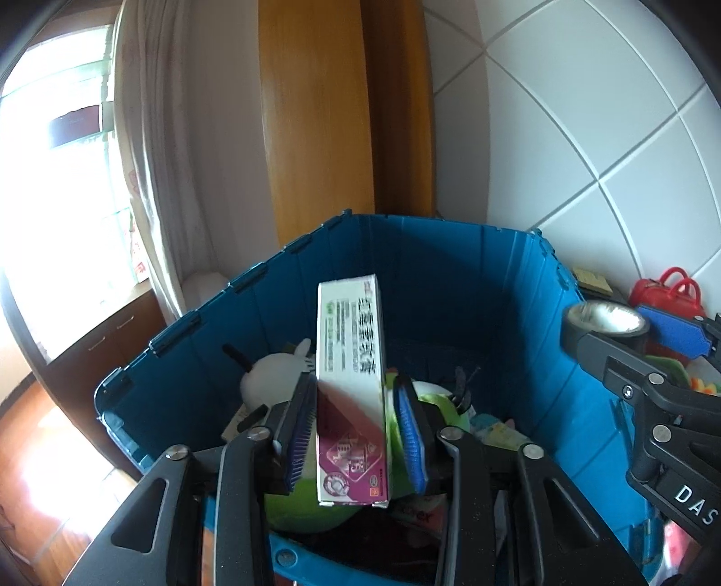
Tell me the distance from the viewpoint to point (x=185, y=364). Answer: Roughly 0.231 metres.
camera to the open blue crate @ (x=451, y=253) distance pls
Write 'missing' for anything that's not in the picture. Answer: Close to 0.538 metres.
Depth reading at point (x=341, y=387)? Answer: About 0.108 metres.
